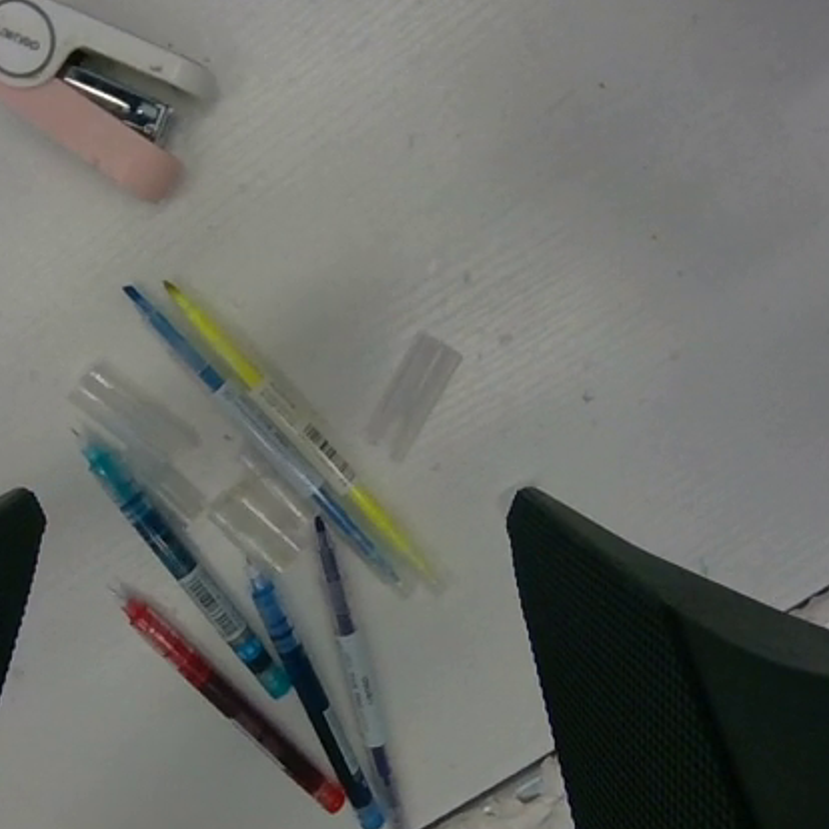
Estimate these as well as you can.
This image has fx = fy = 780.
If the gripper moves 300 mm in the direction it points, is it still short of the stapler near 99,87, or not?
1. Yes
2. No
2. No
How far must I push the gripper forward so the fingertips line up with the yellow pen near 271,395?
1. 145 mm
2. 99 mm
2. 99 mm
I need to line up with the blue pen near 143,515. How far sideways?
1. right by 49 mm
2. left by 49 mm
2. left by 49 mm
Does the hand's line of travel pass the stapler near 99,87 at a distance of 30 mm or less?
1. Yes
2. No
2. No
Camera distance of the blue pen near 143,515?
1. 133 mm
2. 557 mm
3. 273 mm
3. 273 mm
